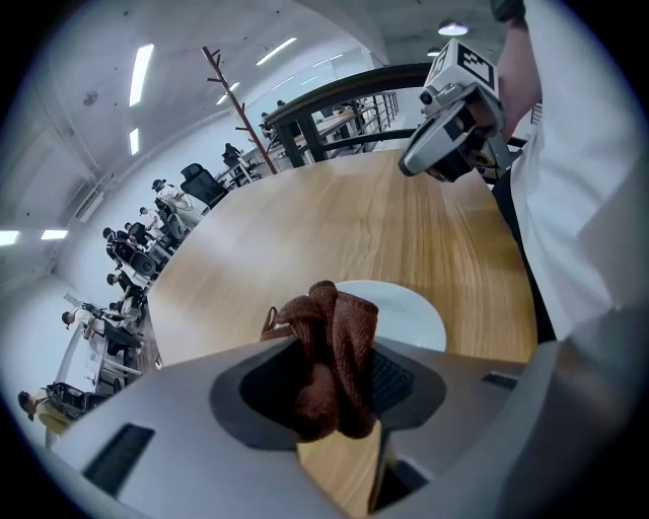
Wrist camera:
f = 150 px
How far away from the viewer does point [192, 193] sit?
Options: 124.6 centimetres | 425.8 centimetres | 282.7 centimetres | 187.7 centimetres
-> 124.6 centimetres
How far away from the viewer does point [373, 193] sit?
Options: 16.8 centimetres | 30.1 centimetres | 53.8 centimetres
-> 30.1 centimetres
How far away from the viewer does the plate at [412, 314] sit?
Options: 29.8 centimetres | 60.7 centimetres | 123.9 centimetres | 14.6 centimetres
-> 14.6 centimetres
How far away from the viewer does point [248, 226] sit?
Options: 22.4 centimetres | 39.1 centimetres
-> 39.1 centimetres
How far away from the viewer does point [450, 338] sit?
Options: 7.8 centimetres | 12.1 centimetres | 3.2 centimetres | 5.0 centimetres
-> 12.1 centimetres
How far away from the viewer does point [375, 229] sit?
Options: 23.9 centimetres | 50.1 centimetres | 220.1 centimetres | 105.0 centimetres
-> 23.9 centimetres
